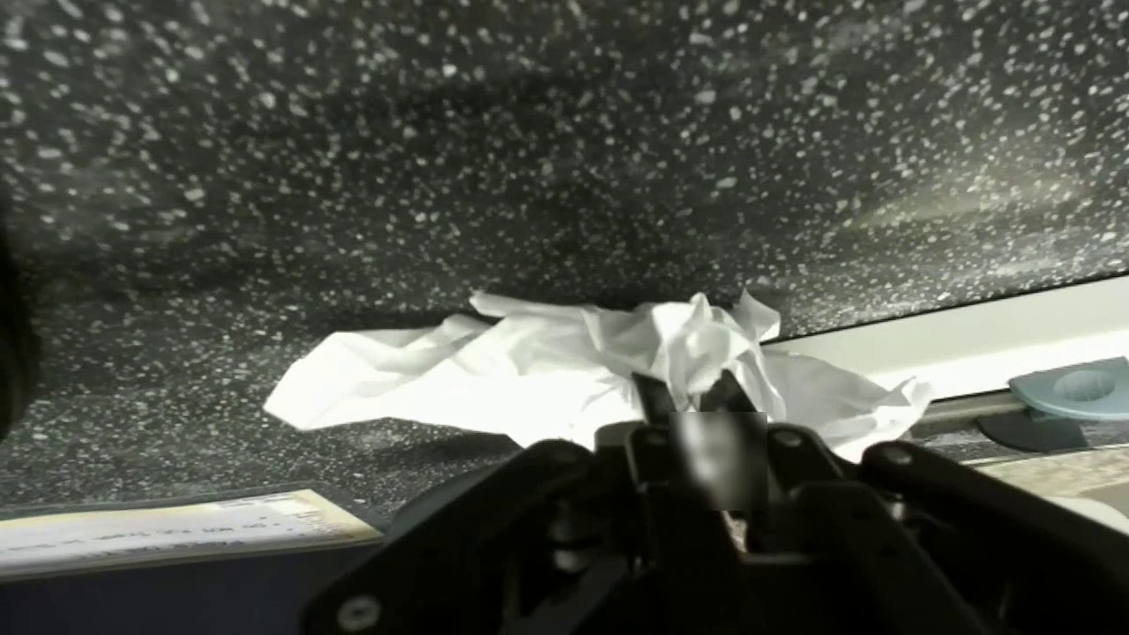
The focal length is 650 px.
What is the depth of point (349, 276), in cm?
16.2
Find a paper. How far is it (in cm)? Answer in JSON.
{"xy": [523, 377], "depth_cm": 17.2}
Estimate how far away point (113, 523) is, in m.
0.34
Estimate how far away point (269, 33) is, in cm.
10.2
